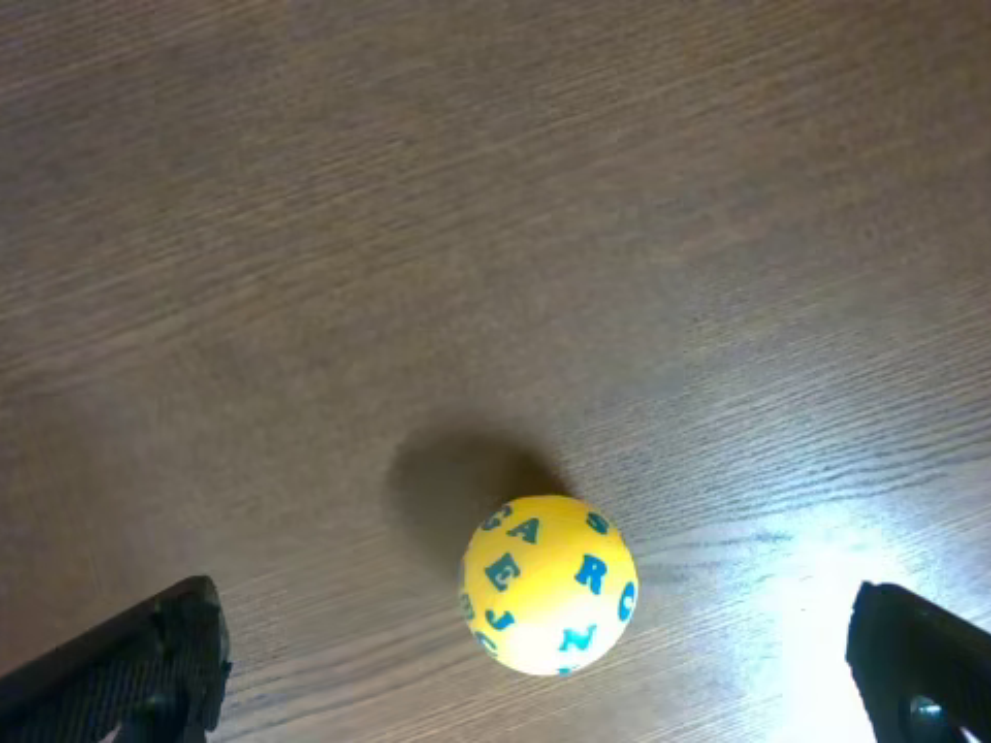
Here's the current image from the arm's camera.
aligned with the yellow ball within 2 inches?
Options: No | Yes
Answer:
No
